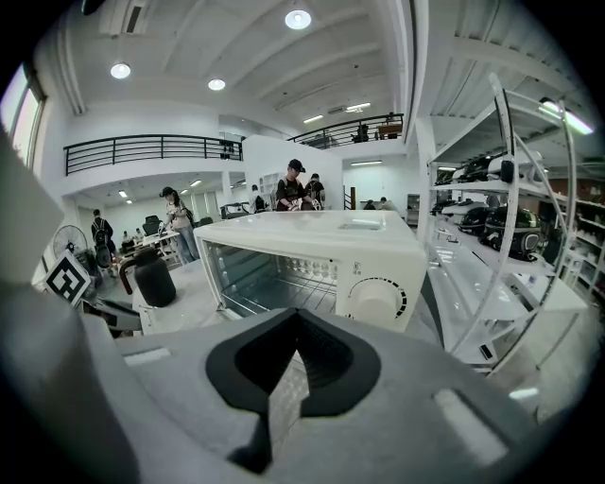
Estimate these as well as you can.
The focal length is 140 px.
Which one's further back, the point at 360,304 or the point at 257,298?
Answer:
The point at 257,298.
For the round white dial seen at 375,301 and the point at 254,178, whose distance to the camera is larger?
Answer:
The point at 254,178.
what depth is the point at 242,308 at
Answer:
37.1 cm.
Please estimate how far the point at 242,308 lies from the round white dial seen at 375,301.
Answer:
38.1 cm.
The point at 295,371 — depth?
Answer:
21.7 cm.
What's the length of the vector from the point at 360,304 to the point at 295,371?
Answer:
23.4 cm.
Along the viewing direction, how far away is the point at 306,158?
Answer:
355.2 cm.
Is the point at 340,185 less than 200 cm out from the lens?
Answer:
No.
